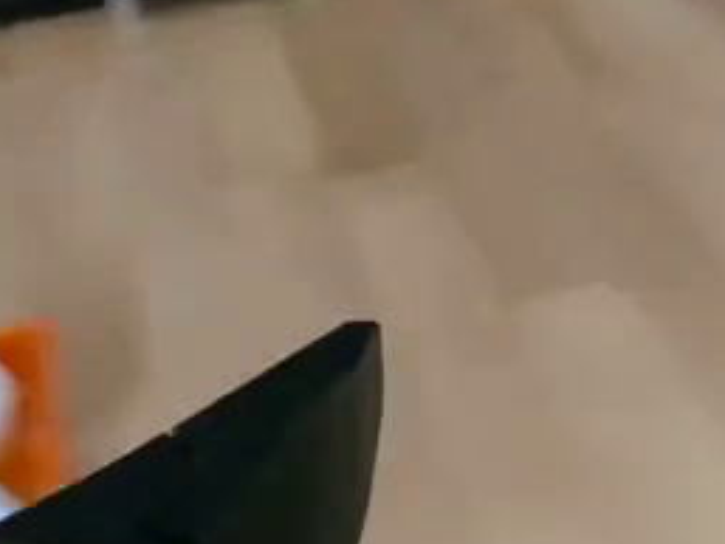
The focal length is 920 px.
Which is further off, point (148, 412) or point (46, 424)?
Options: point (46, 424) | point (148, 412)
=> point (148, 412)
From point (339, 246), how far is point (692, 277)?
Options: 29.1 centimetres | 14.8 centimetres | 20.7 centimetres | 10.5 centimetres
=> 14.8 centimetres
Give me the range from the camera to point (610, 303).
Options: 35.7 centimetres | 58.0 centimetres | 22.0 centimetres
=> 35.7 centimetres
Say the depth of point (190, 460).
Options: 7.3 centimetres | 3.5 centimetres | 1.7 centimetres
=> 7.3 centimetres
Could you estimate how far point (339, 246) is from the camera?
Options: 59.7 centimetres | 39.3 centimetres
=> 39.3 centimetres
